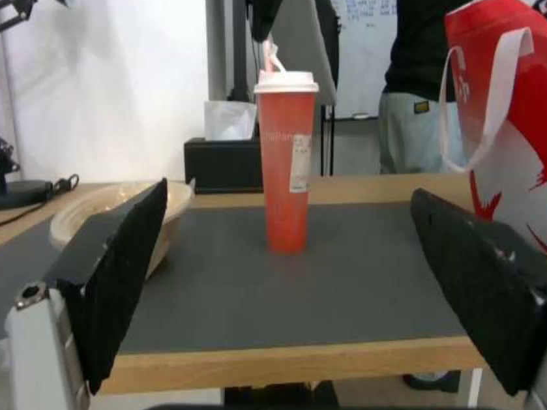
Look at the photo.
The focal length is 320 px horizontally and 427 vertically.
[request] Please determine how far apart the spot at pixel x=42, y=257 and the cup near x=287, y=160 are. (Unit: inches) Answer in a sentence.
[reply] The Euclidean distance from the spot at pixel x=42, y=257 to the cup near x=287, y=160 measures 14.4 inches.
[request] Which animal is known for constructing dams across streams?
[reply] The beaver is known for constructing dams across streams.
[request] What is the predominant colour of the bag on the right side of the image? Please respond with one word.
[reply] Red
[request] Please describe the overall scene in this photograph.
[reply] A tall lidded cup with a straw stands on a dark mat on a wooden-edged table, with a bowl to the left and a shopping bag to the right. Two black gripper fingers enter from either side of the view. In the background are a dark box with tissue protruding from it, a whiteboard and a person who is only partly visible.
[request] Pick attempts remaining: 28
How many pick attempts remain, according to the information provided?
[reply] 28 pick attempts
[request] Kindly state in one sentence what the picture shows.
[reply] The picture shows a robotic gripper's view of a table holding a drink cup, a bowl and a bag.
